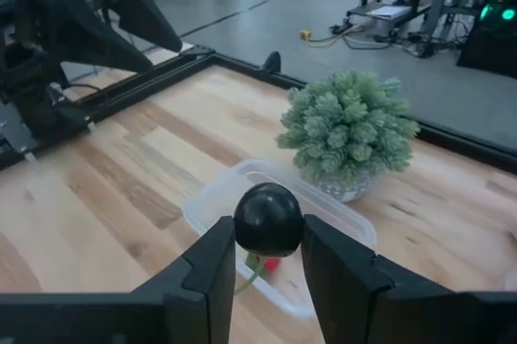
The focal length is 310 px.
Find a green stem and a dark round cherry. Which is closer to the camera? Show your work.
Green stem: pixel (253, 277), depth: about 26.7 cm
Dark round cherry: pixel (268, 218), depth: about 10.0 cm
Depths: 10.0 < 26.7
Closer to the camera: dark round cherry
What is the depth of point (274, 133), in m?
0.501
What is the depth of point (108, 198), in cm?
42.1
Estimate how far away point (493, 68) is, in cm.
231.0
